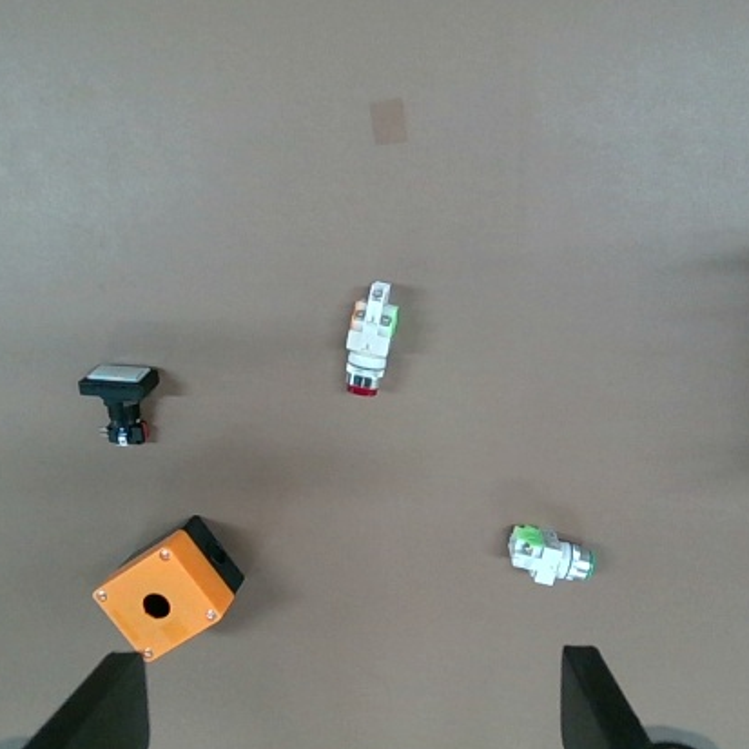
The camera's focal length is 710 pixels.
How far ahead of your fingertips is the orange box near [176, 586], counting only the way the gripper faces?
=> Around 35.7 cm to go.
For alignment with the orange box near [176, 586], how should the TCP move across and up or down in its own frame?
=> Move the gripper 16.1 cm left and 11.1 cm down.
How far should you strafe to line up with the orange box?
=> Roughly 16.1 cm left for the orange box.
